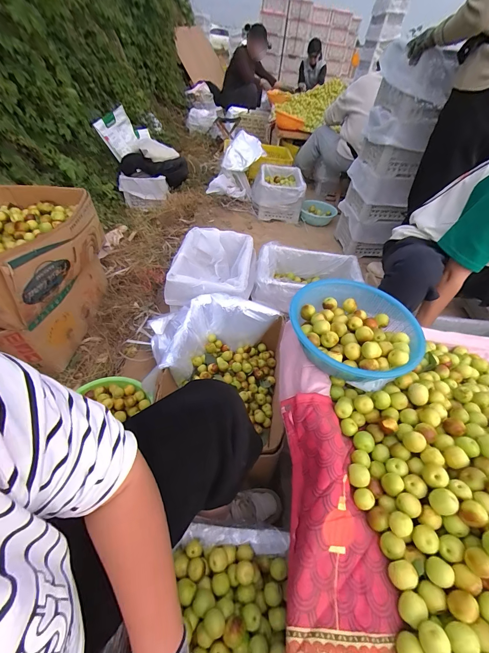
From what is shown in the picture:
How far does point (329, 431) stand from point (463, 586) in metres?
0.246

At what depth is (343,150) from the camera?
2104mm

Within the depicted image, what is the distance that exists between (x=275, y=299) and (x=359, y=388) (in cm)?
61.1

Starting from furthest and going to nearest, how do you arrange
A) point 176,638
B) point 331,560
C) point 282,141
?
point 282,141
point 331,560
point 176,638

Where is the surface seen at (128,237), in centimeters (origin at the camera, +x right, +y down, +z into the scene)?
(-72.1, -55.3, 185.8)

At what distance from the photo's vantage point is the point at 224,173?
226.6 centimetres

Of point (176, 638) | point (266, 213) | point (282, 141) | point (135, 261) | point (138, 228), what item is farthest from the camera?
point (282, 141)

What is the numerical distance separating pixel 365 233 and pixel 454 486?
152.3 cm

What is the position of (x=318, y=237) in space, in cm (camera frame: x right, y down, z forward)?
(49.9, -59.5, 201.1)

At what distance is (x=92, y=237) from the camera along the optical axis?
116.2 cm

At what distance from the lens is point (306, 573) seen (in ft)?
1.318

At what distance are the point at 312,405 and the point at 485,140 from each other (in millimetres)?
1256

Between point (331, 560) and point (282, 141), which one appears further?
point (282, 141)

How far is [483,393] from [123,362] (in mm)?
1070

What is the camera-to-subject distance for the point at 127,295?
4.394 feet

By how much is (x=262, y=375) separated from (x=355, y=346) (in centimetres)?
49.8

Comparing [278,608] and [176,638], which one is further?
[278,608]

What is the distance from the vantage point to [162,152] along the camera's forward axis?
219.4cm

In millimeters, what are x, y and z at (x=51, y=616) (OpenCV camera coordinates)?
(-141, 211, 218)

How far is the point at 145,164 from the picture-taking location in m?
2.214

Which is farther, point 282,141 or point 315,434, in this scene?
point 282,141

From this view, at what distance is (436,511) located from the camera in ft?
1.462

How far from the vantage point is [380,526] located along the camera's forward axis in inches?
17.77
